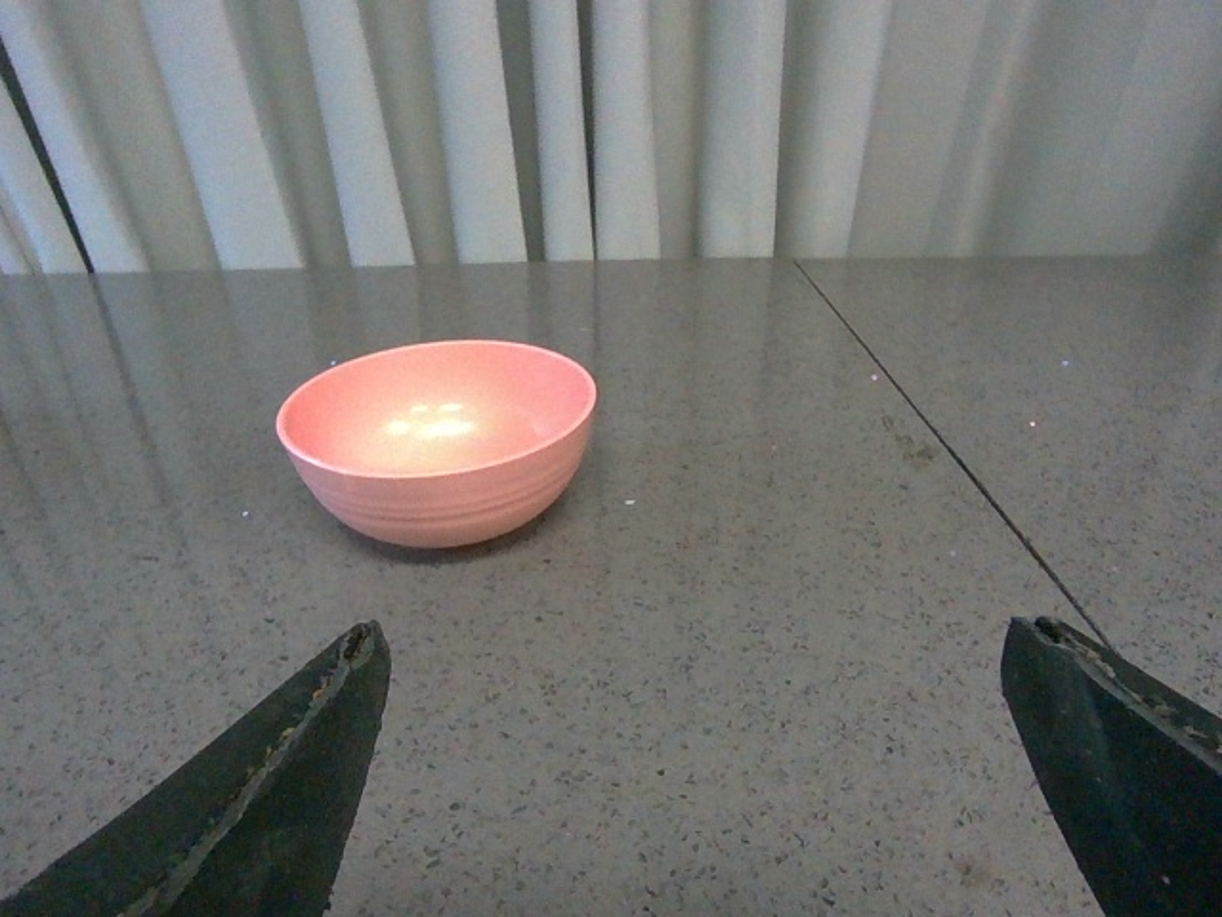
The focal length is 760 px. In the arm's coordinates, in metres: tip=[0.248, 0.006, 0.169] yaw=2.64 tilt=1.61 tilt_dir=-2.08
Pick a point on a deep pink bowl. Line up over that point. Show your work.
Deep pink bowl: at (442, 446)
Spot straight below the gripper: below the picture
Error right in the picture ≈ -0.099 m
Error up in the picture ≈ 0.274 m
Picture right, in the arm's axes = (cos(yaw), sin(yaw)) = (cos(2.64), sin(2.64)) = (-0.877, 0.481)
Picture up, in the arm's axes = (-sin(yaw), cos(yaw)) = (-0.481, -0.877)
Move = error right · picture right + error up · picture up = -0.099 · (-0.877, 0.481) + 0.274 · (-0.481, -0.877) = (-0.045, -0.288) m
Goal = tip + move = (0.248, 0.006) + (-0.045, -0.288) = (0.203, -0.282) m
Length of the move = √((-0.045)² + (-0.288)²) = 0.291 m
Lined up to begin with (within 0.02 m)? 0.291 ≥ 0.02, so no
